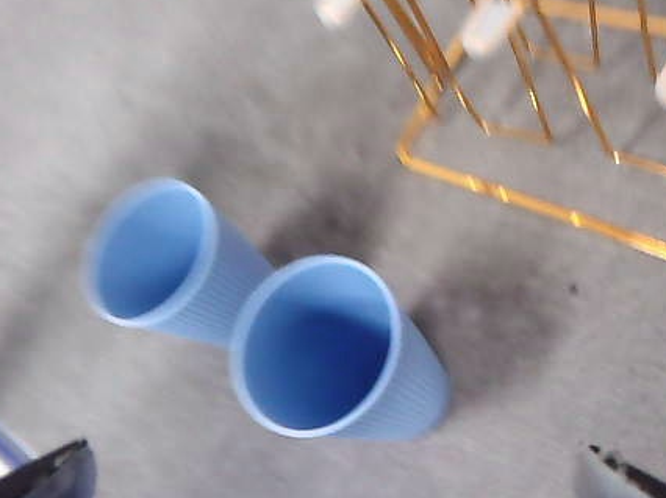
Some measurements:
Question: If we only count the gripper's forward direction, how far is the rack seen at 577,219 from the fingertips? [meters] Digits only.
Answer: 0.26

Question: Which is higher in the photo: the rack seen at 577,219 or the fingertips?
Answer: the rack seen at 577,219

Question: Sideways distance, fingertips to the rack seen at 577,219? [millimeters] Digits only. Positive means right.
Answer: 124

